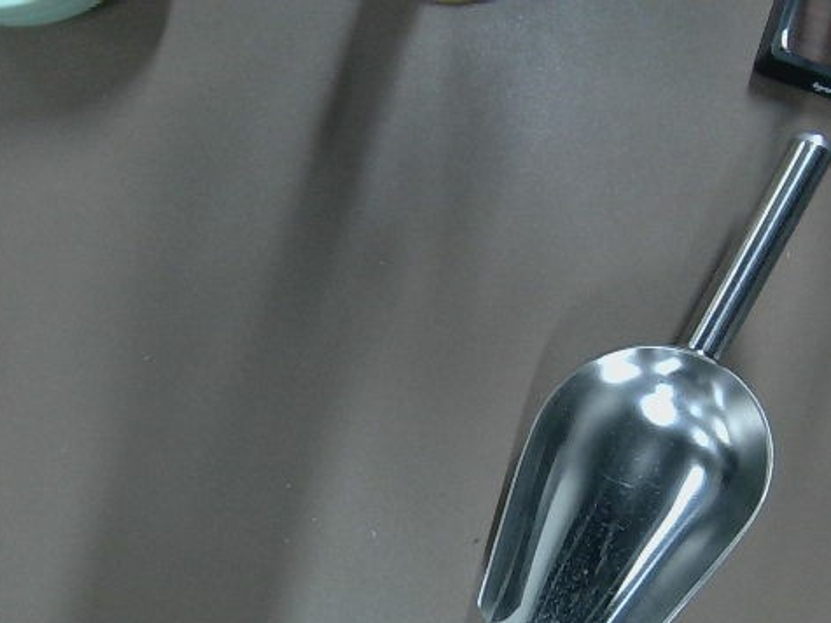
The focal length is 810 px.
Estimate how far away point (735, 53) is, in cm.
36.4
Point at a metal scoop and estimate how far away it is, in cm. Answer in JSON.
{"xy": [642, 468], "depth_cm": 33.5}
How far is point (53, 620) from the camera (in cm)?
35.2
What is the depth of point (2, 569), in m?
0.351
